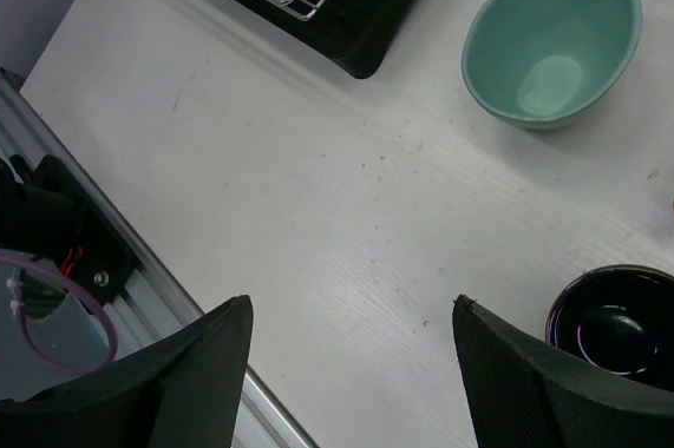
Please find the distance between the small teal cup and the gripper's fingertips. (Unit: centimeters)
23.1 cm.

